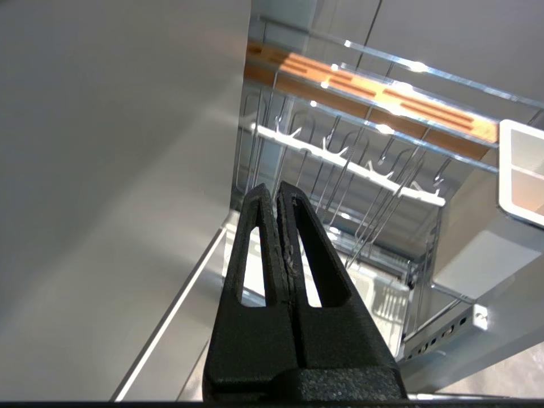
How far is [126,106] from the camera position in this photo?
176 mm

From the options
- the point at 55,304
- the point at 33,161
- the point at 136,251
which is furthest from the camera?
the point at 136,251

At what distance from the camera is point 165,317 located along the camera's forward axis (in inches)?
15.02

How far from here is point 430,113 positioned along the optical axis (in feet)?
1.516

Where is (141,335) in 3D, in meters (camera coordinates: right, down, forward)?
(-0.122, 0.122, 0.332)

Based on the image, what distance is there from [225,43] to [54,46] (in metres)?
0.161

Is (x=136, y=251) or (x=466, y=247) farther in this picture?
(x=466, y=247)

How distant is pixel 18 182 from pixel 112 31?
0.235 ft

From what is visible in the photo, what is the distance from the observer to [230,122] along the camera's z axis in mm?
350

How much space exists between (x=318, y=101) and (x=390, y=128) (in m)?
0.097

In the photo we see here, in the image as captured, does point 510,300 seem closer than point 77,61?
No

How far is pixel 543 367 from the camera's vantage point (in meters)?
0.909

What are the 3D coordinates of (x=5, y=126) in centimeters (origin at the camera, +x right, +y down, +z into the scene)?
(-8.8, -2.6, 11.4)

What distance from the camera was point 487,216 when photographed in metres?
0.412

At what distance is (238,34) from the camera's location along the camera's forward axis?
283 mm

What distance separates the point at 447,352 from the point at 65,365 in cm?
55.1

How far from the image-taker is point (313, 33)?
0.567 meters

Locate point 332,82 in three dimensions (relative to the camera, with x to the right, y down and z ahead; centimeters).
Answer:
(7.4, -15.2, 47.5)

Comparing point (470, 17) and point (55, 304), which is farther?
point (470, 17)

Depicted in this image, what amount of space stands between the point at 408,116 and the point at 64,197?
1.326 ft

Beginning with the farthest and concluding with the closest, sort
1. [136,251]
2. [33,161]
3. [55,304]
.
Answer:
[136,251]
[55,304]
[33,161]

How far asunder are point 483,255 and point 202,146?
0.337m

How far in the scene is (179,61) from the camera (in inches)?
8.27
